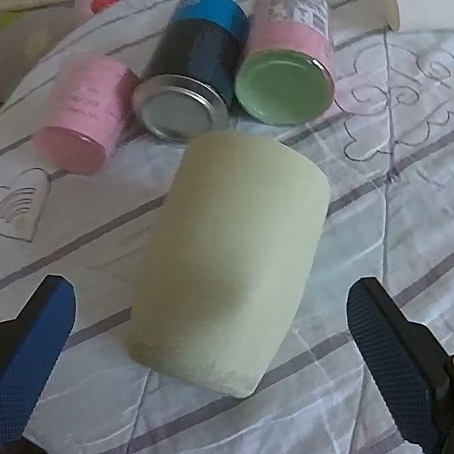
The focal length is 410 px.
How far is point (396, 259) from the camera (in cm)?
19.9
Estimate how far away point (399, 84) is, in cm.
28.0
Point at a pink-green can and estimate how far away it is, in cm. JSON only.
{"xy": [290, 54], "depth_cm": 23.6}
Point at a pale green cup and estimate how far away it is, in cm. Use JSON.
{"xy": [227, 262], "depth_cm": 15.5}
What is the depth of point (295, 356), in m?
0.182
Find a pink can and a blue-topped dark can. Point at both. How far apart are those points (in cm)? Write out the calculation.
Pink can: at (85, 113), depth ≈ 25.5 cm
Blue-topped dark can: at (194, 77), depth ≈ 24.2 cm
Gap in the image plane ≈ 7.4 cm
Depth gap = 25.5 − 24.2 = 1.3 cm
Total distance = √(gap in the image plane² + depth gap²) = √(7.4² + 1.3²) = 7.5 cm
